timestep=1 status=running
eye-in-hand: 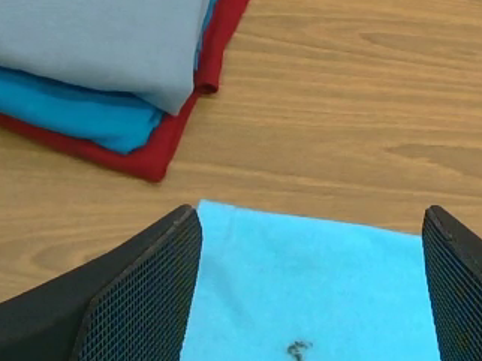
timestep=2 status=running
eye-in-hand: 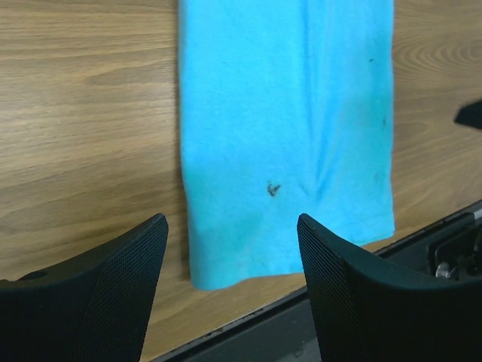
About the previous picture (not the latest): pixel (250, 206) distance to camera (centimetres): 33
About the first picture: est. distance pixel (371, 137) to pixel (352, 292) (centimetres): 10
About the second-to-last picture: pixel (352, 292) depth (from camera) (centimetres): 31
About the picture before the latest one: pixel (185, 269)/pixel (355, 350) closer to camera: pixel (185, 269)
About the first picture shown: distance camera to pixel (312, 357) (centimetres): 29
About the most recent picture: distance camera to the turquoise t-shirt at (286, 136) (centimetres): 23
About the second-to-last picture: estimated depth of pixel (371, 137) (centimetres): 36
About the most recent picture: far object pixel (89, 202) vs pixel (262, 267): pixel (262, 267)
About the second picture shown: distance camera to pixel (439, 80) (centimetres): 33
